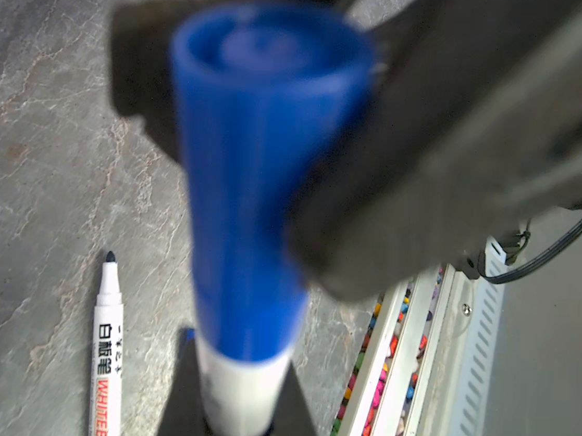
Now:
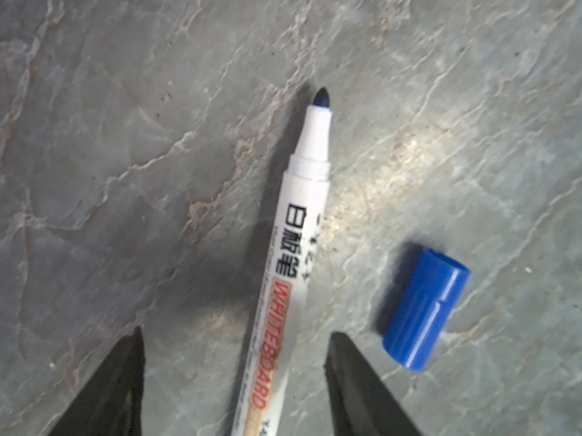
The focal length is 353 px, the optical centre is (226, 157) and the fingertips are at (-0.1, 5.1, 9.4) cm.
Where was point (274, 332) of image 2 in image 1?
[102, 418]
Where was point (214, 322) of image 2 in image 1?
out of view
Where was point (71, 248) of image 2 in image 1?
out of view
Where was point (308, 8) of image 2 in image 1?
[95, 209]
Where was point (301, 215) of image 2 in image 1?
[108, 329]
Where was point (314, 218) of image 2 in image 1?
[117, 328]
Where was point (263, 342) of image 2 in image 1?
[96, 431]
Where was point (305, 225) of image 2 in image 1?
[111, 335]
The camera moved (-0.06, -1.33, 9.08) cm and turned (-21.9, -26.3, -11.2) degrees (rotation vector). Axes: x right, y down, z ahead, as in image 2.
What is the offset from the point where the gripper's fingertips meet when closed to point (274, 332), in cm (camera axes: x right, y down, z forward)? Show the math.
Match in image 1: (102, 418)
Lens distortion: small, but non-square pixels can throw off triangulation
Depth by eye ≈ 10.6 cm
Right of the camera ≈ 1.4 cm
Down from the camera ≈ 4.9 cm
From the fingertips = (right, down, depth) − fingertips = (1.4, 4.9, 10.6) − (-0.1, 5.1, 9.4) = (1.5, -0.2, 1.2) cm
Would the fingertips close on that exact spot? maybe
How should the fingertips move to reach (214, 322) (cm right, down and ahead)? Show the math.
Match in image 1: out of view, so can't triangulate
Depth by eye ≈ 11.8 cm
Right of the camera ≈ -0.4 cm
Down from the camera ≈ 5.2 cm
From the fingertips = (right, down, depth) − fingertips = (-0.4, 5.2, 11.8) − (-0.1, 5.1, 9.4) = (-0.3, 0.1, 2.4) cm
Would the fingertips close on that exact spot? no
